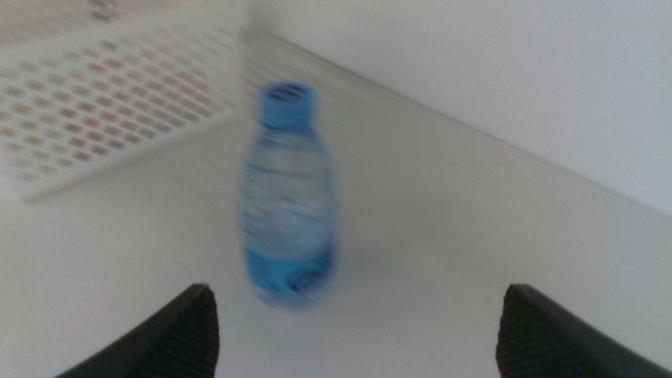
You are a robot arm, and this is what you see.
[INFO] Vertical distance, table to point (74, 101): 8.4 centimetres
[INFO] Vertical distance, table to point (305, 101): 16.2 centimetres
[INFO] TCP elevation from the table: 19.0 centimetres
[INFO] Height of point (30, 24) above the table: 9.3 centimetres
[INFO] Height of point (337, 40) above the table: 1.6 centimetres
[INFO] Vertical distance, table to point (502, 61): 7.0 centimetres
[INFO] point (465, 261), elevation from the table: 0.0 centimetres
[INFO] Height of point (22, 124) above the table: 7.9 centimetres
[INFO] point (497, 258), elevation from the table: 0.0 centimetres
